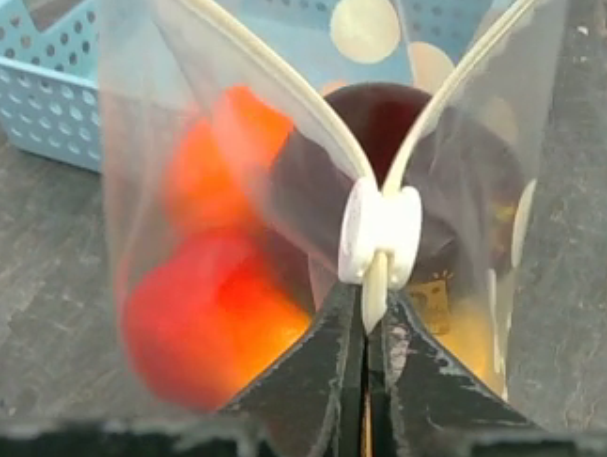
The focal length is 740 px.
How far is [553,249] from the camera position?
0.396 meters

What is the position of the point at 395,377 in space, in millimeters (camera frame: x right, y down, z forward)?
(11, 18, 91)

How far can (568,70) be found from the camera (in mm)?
504

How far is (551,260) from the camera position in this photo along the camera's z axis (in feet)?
1.284

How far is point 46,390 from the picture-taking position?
14.51 inches

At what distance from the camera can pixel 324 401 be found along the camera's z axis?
84 mm

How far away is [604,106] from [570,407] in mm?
232

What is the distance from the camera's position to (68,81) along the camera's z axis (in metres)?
0.399

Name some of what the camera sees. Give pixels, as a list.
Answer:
- zip-top bag (369,27)
- zipper (380,234)

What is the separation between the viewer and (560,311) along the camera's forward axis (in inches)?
14.52

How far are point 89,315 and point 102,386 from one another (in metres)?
0.045

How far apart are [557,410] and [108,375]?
215mm

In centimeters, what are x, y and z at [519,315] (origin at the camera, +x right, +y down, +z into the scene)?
(11.1, 4.4, 37.0)

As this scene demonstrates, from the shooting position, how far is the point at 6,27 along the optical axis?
1.513 ft
